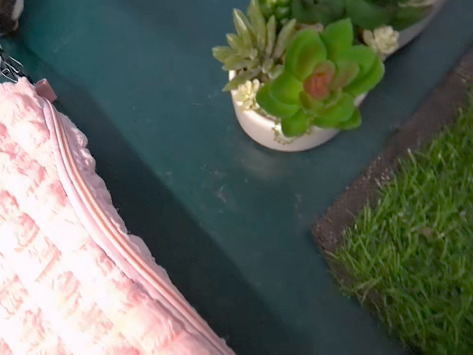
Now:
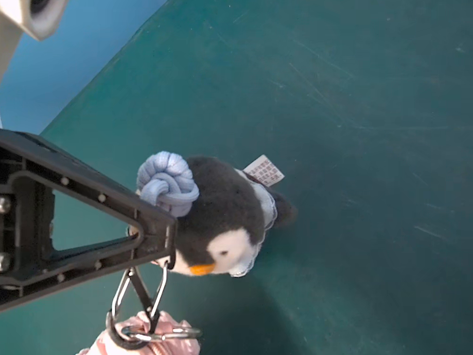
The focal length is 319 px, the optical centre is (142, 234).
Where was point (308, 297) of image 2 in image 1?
[126, 65]
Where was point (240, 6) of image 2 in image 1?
out of view
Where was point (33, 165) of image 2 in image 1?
moved
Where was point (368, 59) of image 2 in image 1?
out of view
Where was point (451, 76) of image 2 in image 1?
out of view
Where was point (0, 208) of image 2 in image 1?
out of view
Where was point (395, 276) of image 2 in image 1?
[180, 33]
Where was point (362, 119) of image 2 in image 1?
out of view
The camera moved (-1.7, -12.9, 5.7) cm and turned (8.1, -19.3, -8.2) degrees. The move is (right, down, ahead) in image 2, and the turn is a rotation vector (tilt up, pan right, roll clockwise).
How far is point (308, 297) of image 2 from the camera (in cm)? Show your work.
In image 1: (126, 65)
Lens distortion: small, but non-square pixels can throw off triangulation
Estimated depth ≈ 21.6 cm
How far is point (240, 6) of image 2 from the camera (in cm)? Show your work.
In image 1: out of view, so can't triangulate
Estimated depth ≈ 36.9 cm
